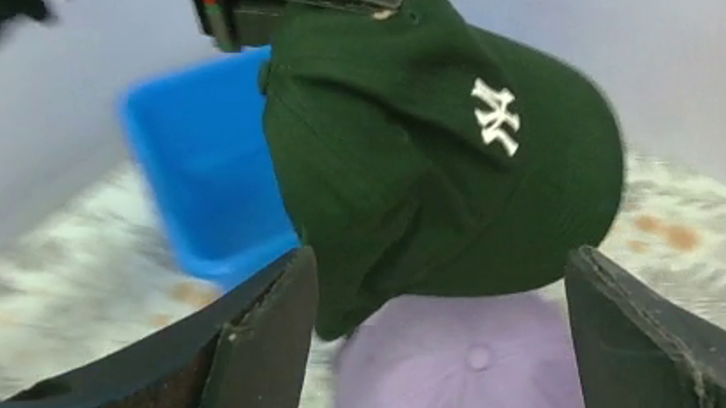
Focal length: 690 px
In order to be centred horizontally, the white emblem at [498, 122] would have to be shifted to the left.
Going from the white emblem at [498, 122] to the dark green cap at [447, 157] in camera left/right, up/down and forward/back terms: 24 mm to the left, 17 mm down and 23 mm back.
